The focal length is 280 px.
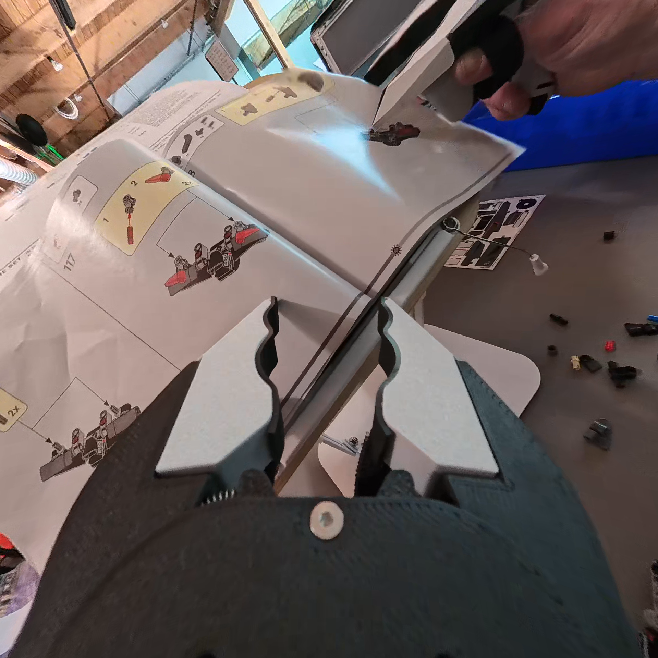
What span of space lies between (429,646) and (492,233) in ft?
1.573

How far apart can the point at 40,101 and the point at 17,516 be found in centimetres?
717.6

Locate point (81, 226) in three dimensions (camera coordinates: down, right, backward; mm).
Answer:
(-61, -149, -165)

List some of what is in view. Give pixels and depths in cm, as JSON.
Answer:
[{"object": "sticker sheet", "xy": [498, 231], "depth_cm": 40.6}, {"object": "blue bin", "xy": [587, 132], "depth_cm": 35.5}, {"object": "instruction booklet", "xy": [199, 285], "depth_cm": 15.4}]

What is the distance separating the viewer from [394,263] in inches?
6.31

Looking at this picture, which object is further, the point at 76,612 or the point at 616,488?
the point at 616,488

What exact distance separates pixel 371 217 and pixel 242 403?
138 mm

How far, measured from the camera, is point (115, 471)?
6.0 cm

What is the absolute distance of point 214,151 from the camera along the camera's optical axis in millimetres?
193

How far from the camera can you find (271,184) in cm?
18.3

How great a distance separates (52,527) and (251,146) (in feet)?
0.861

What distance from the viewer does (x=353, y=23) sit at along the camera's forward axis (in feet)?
2.065

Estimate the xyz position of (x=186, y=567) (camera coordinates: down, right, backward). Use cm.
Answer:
(3.8, -2.3, -4.4)

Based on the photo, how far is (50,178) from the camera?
0.269 m

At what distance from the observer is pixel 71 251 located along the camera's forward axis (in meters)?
0.165

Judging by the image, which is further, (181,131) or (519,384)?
(519,384)

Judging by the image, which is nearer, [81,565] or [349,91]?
[81,565]

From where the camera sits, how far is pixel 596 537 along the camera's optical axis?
0.166ft
